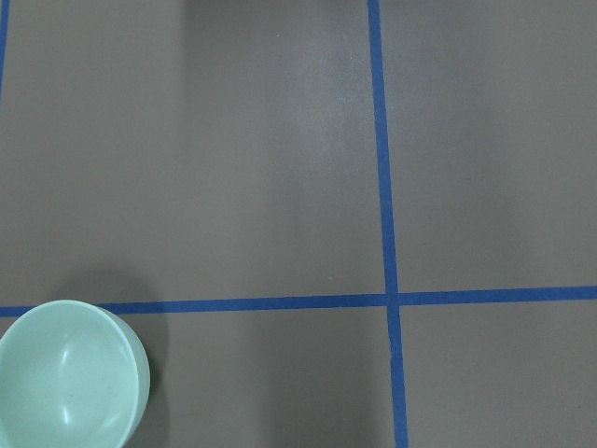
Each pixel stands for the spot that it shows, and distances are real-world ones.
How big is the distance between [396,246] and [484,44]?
0.192 metres

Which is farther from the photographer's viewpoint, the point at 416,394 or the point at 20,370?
the point at 20,370

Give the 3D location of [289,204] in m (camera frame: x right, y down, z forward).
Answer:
(-0.008, -0.016, 0.381)

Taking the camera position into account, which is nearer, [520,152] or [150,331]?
[520,152]

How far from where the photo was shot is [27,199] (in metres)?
0.431

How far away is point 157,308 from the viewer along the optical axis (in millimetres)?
388

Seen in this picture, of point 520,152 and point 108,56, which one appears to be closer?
point 520,152

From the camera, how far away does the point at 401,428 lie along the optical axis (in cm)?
33.6

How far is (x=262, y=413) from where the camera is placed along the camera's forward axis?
0.357 m

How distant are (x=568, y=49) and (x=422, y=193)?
6.78 inches

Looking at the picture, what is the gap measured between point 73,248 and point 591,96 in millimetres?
478

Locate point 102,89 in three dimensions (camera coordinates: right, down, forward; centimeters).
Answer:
(-19.9, -13.5, 43.6)

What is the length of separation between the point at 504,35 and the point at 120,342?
42.6 centimetres

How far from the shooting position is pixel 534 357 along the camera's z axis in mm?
327

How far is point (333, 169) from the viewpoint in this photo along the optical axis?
37.9 centimetres

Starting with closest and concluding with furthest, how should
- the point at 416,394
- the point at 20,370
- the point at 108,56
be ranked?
the point at 416,394
the point at 20,370
the point at 108,56

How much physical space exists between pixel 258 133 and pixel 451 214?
0.604 ft

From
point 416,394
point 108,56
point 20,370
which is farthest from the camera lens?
point 108,56

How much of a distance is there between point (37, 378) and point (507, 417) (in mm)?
389

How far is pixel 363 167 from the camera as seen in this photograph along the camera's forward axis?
0.374 metres

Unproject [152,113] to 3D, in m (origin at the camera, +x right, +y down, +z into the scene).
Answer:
(-0.143, -0.107, 0.421)

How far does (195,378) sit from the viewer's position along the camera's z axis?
1.220 feet

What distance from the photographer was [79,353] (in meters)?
0.386
